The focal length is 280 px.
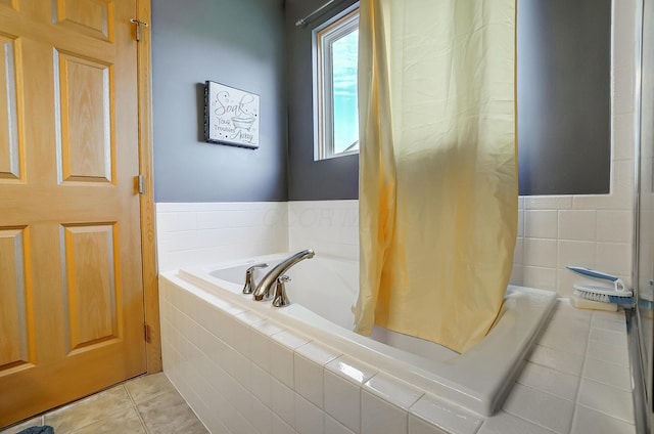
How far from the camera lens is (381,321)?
108cm

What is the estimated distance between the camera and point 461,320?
34.5 inches

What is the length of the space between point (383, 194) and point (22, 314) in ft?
5.16

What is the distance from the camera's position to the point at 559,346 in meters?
0.68

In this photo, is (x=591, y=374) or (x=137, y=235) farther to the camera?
(x=137, y=235)

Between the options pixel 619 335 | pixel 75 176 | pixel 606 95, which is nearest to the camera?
pixel 619 335

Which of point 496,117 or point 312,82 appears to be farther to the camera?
point 312,82

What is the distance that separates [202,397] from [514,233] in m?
1.29

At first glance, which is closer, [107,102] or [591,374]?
[591,374]

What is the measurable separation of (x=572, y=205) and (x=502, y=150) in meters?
0.43

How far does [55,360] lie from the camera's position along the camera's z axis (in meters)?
1.22

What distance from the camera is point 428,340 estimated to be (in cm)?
97

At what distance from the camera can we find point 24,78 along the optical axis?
3.75 ft

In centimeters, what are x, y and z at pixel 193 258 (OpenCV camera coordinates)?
(-80, 25, 166)

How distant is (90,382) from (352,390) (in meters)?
1.45

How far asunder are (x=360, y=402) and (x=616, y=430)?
40cm

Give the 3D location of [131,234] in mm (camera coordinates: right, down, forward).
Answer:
(-1006, 92, 1431)

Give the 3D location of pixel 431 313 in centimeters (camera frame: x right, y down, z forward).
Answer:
(36, 33, 96)

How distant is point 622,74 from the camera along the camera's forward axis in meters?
0.93

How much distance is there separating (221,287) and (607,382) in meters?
1.12

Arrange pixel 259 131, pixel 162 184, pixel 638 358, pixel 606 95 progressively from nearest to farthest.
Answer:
1. pixel 638 358
2. pixel 606 95
3. pixel 162 184
4. pixel 259 131

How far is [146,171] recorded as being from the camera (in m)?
1.47

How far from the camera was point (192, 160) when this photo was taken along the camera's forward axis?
5.45 ft
